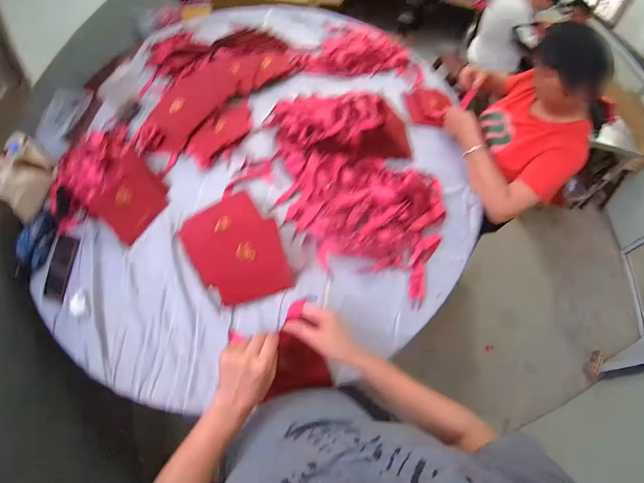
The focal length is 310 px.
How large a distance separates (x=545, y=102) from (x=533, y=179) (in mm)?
248

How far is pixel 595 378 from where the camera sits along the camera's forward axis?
1.212m

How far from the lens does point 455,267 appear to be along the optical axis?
59.4 cm

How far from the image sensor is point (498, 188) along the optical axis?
64.9 centimetres

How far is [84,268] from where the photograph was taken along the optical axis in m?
0.525

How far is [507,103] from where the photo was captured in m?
0.718

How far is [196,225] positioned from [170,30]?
913mm

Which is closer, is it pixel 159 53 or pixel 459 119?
pixel 459 119

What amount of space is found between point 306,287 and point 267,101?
0.510 meters

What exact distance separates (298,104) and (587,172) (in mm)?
1947

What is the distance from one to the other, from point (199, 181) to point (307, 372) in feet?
1.483

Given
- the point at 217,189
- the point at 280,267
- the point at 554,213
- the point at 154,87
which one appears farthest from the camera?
the point at 554,213

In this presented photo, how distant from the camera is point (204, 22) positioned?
92.0 cm

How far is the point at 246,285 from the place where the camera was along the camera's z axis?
533 mm

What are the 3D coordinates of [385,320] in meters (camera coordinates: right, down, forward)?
(0.116, 0.147, 0.548)

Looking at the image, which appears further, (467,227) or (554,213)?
(554,213)

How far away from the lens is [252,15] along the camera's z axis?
95.5cm

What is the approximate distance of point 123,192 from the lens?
0.546 meters

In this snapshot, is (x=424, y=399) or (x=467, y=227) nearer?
(x=424, y=399)

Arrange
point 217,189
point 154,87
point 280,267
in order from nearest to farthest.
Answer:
point 280,267
point 217,189
point 154,87

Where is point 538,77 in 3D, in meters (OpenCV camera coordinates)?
(0.615, -0.473, 0.628)

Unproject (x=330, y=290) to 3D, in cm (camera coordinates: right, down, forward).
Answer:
(1.5, 9.0, 56.8)

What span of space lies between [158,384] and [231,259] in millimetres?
277
